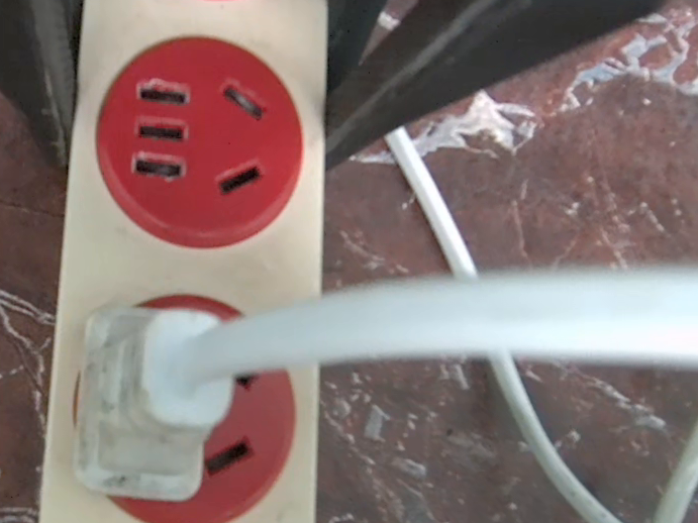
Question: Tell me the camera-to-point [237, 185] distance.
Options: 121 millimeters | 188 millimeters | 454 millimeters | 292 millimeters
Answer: 121 millimeters

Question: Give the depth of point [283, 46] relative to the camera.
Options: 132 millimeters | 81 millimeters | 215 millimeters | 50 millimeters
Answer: 132 millimeters

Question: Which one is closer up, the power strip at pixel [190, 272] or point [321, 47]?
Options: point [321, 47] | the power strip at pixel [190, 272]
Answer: the power strip at pixel [190, 272]

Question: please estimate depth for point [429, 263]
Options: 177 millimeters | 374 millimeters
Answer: 177 millimeters

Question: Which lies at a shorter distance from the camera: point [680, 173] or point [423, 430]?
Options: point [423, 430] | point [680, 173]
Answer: point [423, 430]

